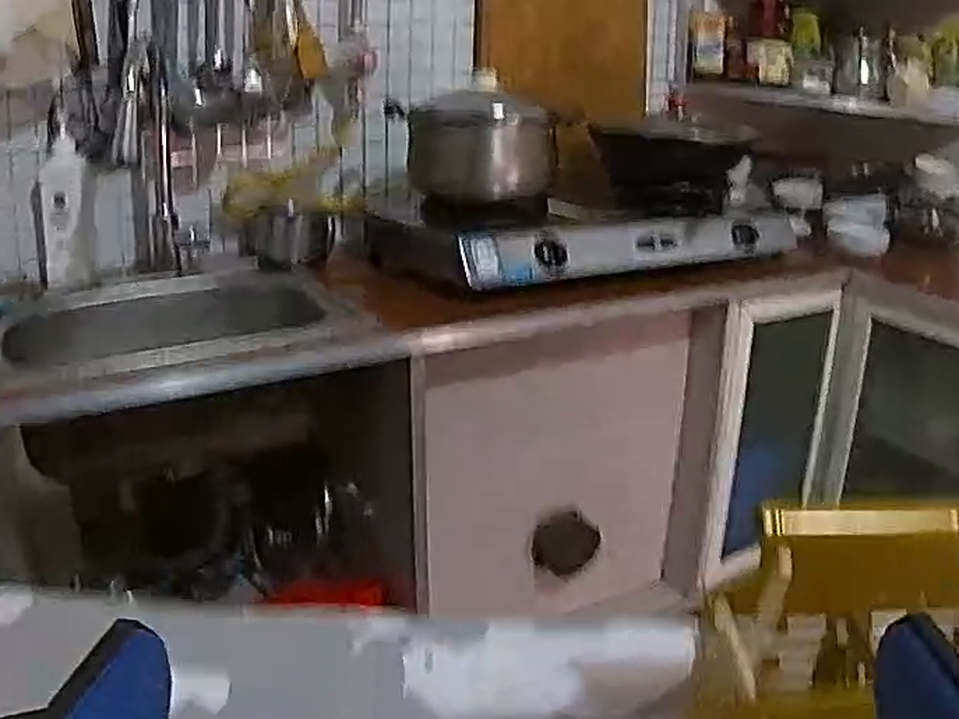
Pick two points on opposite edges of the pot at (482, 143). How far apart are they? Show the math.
True size ≈ 24.4 cm
Edges: (407, 169), (555, 122)
Apparent size = √((555 − 407)² + (169 − 122)²) = 155 px
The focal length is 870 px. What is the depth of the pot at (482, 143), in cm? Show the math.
Depth = focal length × true size ÷ apparent size = 870 × 24.4 ÷ 155 = 137.0 cm
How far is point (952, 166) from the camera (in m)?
1.814
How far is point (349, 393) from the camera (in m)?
1.262
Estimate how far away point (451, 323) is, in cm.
113.6
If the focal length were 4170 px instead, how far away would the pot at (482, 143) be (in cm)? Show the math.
Depth = focal length × true size ÷ apparent size = 4170 × 24.4 ÷ 155 = 656.4 cm
